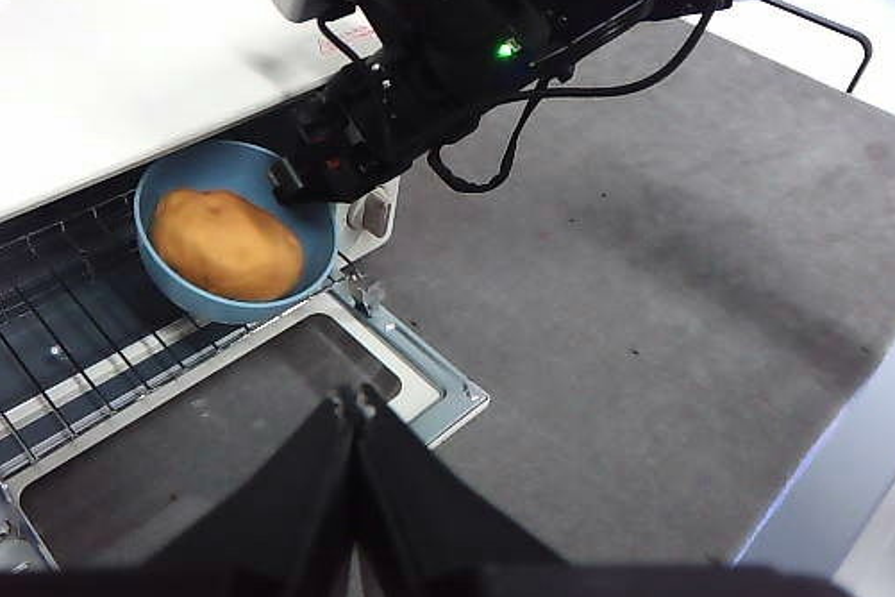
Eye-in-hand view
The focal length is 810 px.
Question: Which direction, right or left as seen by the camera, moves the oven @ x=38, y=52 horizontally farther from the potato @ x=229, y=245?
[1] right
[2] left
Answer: [2]

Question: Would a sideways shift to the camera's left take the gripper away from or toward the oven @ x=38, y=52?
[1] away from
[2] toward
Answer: [2]

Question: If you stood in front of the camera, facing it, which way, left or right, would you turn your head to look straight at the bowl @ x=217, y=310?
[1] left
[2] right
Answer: [2]

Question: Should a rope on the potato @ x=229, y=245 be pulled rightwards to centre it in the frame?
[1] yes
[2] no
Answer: [1]

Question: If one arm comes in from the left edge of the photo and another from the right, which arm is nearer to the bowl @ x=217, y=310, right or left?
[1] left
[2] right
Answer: [1]

